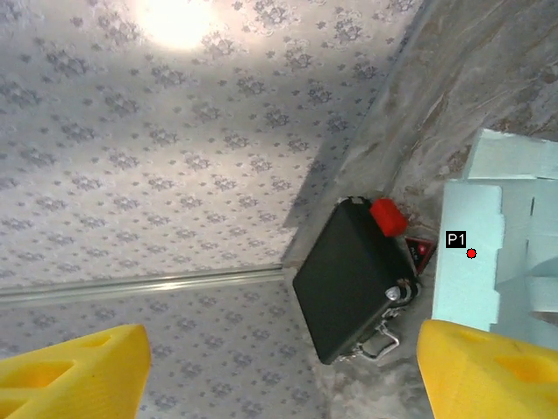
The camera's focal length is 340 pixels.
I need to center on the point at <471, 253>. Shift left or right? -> Right, judging by the image.
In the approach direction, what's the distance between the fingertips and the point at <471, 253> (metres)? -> I'd say 0.109m.
